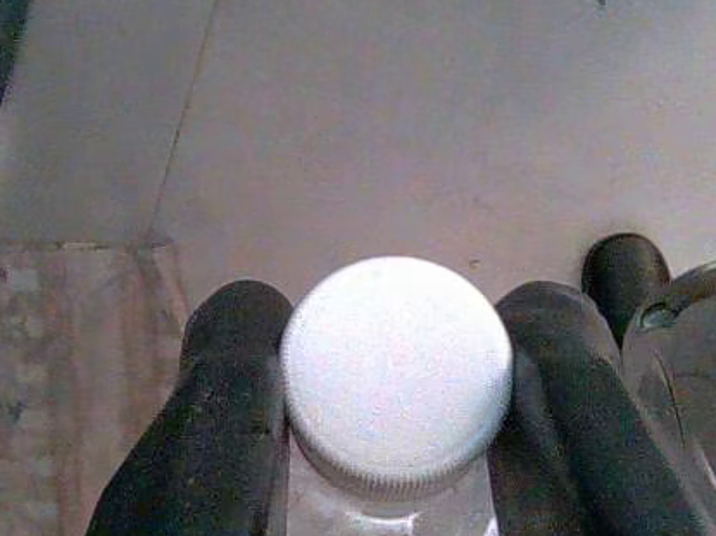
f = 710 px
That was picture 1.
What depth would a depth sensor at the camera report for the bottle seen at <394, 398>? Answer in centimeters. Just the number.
8.2
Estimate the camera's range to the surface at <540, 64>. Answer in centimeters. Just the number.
61.4
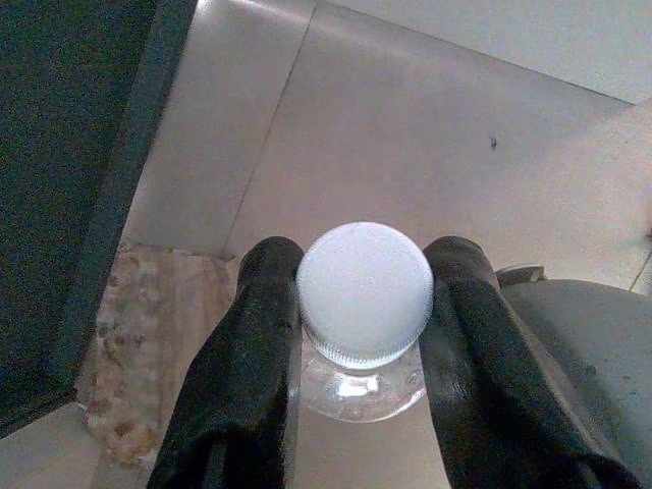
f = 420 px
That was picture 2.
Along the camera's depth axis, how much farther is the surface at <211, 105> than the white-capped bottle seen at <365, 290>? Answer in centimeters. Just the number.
62.5
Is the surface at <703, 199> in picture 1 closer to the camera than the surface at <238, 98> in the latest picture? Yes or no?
Yes.
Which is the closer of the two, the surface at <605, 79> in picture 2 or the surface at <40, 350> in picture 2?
surface at <605, 79> in picture 2
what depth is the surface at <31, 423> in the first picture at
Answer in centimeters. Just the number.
75.4
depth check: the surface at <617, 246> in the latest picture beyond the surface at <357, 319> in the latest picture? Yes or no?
Yes.
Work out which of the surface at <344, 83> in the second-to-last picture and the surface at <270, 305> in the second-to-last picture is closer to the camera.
surface at <270, 305> in the second-to-last picture
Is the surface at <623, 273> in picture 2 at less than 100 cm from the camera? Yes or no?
Yes.
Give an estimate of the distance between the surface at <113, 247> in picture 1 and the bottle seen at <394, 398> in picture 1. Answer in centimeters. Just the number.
68.9
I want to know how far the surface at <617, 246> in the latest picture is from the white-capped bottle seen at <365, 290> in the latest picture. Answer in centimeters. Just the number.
63.4
